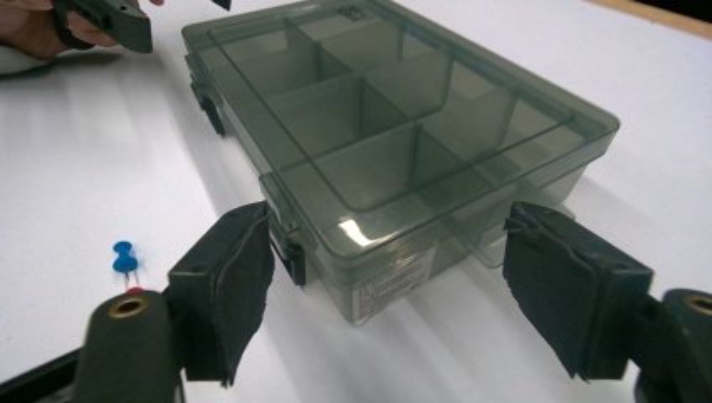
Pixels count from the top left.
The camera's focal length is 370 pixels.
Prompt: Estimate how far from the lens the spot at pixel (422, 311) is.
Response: About 0.143 meters

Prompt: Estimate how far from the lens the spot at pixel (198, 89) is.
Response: About 0.198 meters

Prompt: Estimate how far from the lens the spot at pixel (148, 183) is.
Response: About 0.194 meters

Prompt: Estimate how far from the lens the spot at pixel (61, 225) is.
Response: About 0.176 meters

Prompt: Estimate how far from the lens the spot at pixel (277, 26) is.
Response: About 0.239 meters

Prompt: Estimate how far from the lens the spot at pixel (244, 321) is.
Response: About 0.077 meters

